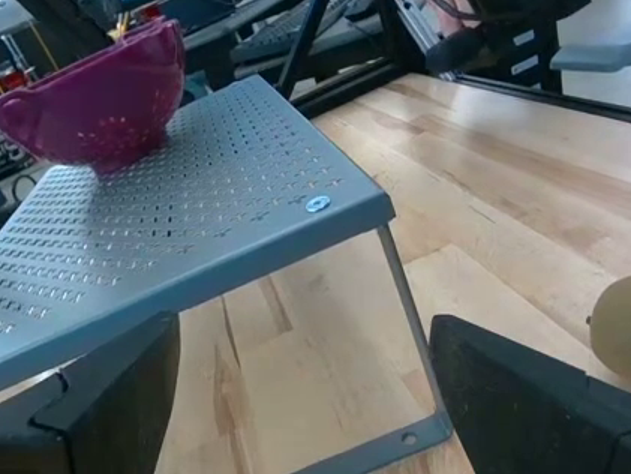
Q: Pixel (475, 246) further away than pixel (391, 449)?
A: yes
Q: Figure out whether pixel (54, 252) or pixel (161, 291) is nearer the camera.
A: pixel (161, 291)
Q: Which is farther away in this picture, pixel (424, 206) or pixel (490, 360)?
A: pixel (424, 206)
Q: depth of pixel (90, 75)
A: about 266 mm
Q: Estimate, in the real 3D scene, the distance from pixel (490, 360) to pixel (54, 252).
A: about 203 mm
